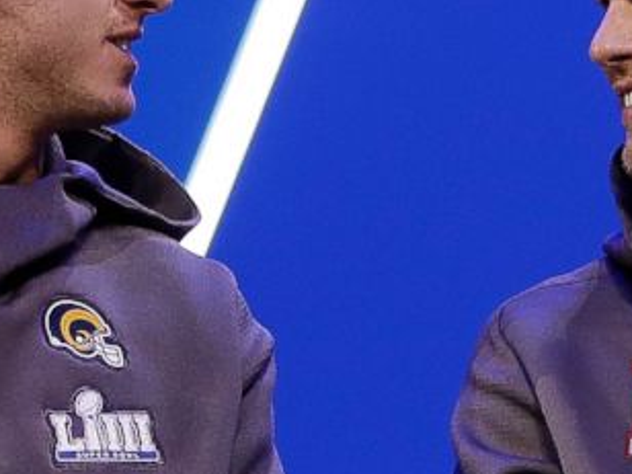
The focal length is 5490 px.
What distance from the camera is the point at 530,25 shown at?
7.29 meters

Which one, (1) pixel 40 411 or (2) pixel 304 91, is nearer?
(1) pixel 40 411

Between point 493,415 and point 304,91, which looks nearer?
point 493,415

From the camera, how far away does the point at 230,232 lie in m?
7.29

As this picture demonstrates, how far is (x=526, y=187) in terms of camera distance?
23.8 feet

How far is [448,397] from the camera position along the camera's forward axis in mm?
7219

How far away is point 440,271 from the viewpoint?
23.8ft

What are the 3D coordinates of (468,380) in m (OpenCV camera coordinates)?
(0.16, 0.15, 5.73)

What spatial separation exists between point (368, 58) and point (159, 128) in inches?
11.6

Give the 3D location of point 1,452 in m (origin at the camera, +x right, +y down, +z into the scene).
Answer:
(-0.31, 0.21, 5.42)

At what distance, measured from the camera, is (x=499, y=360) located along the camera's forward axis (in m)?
5.66

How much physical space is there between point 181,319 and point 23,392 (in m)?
0.35

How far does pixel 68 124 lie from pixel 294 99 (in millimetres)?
1471

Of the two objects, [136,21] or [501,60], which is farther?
[501,60]

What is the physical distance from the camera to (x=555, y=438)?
5.47 m

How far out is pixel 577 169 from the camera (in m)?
7.27

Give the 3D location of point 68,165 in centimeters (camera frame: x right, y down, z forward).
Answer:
(-27, -8, 593)

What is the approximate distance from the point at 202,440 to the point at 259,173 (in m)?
1.68

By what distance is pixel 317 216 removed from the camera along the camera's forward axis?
23.9 feet

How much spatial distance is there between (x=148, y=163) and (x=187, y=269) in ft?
0.78

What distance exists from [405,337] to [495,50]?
0.40 meters
